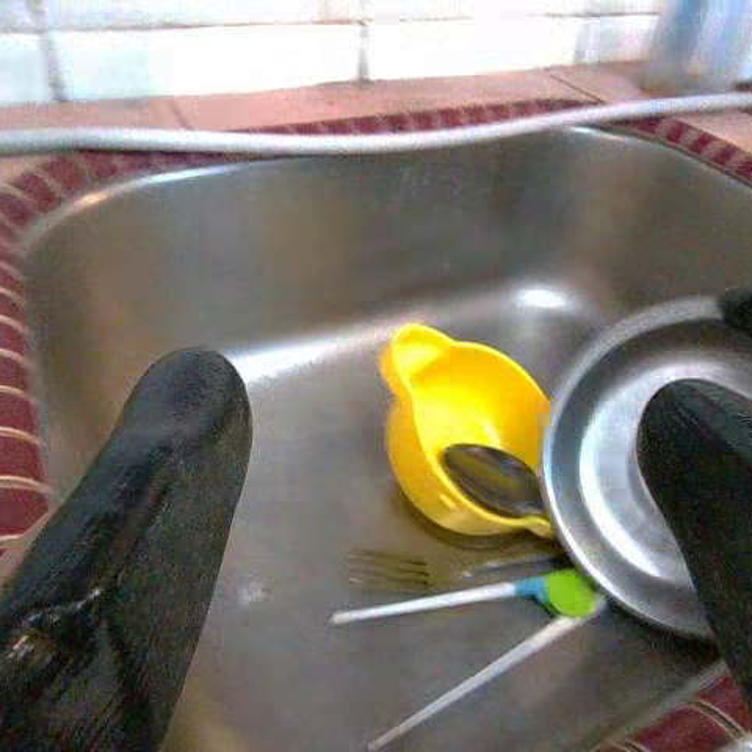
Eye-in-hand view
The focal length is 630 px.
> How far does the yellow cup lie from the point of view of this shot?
approx. 0.377 metres
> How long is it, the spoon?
approx. 0.063 metres
